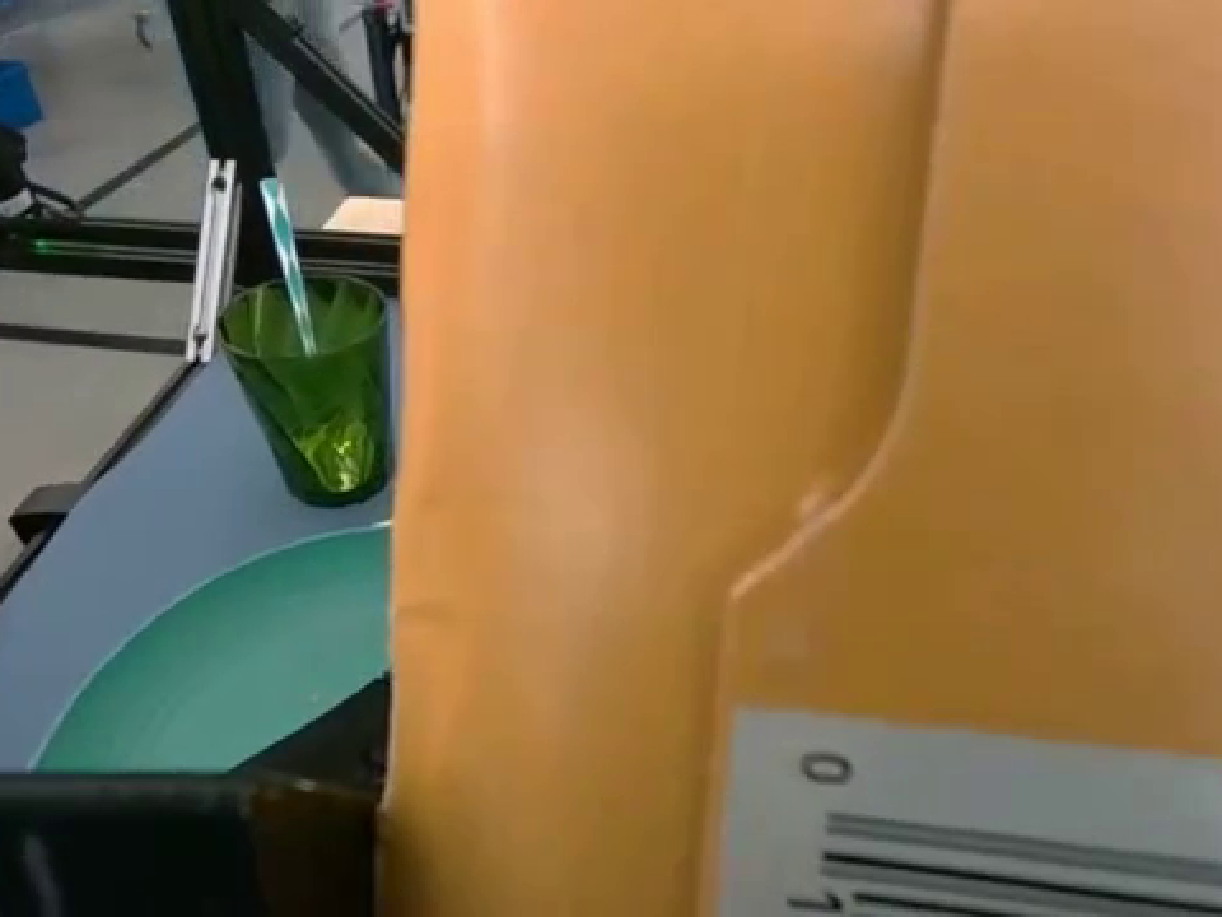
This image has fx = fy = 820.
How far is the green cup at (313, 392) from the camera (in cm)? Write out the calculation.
Physical span ≈ 6.8 cm
Opposite edges: (248, 396), (388, 389)
Apparent span = sqrt((388 - 248)^2 + (396 - 389)^2) = 140 px
Distance = focal length * physical span / apparent span = 820 * 6.8 / 140 = 39.8 cm
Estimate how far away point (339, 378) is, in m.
0.408
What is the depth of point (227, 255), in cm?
59.8
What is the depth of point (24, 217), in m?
0.665
